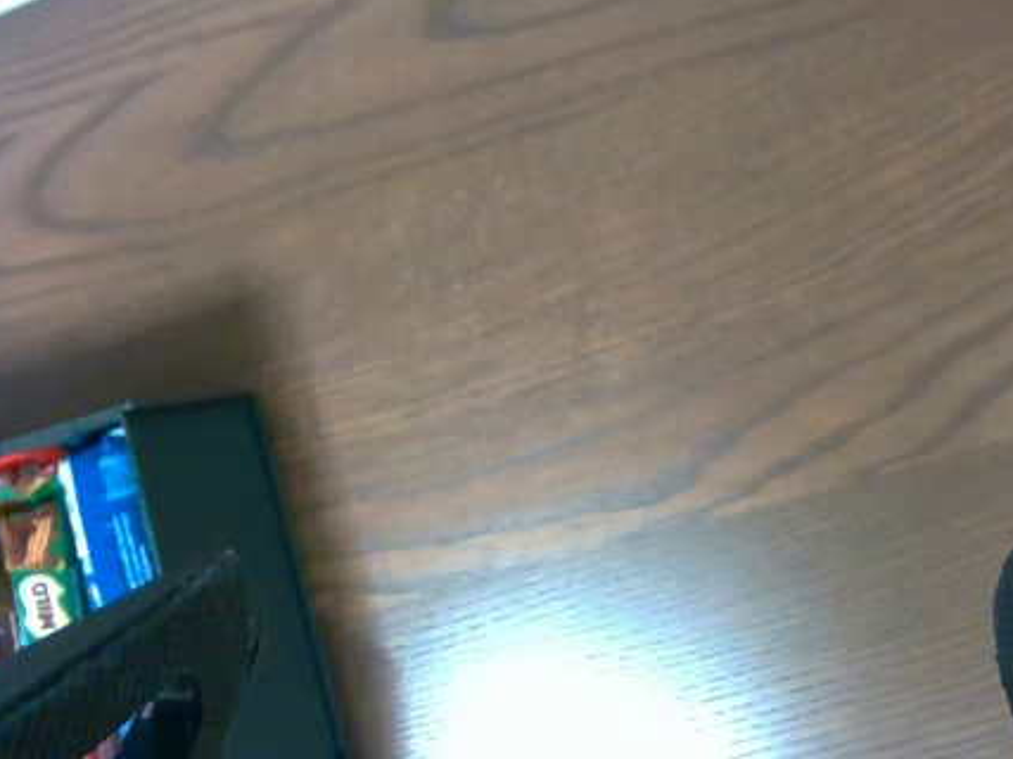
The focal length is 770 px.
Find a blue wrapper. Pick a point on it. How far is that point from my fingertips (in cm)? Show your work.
Where the fingertips would meet: pixel (610, 611), depth: about 9.5 cm
Blue wrapper: pixel (100, 482), depth: about 31.1 cm
Ahead = object depth - fingertip depth = 31.1 - 9.5 = 21.6 cm
Right of the fingertips: about -20.8 cm
Down from the fingertips: about 2.8 cm
Straight-line distance = sqrt(ahead^2 + right^2 + down^2) = sqrt(21.6^2 + (-20.8)^2 + 2.8^2) = 30.1 cm
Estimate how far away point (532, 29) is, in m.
0.354
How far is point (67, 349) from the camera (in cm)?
39.4
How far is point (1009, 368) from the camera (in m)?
0.318
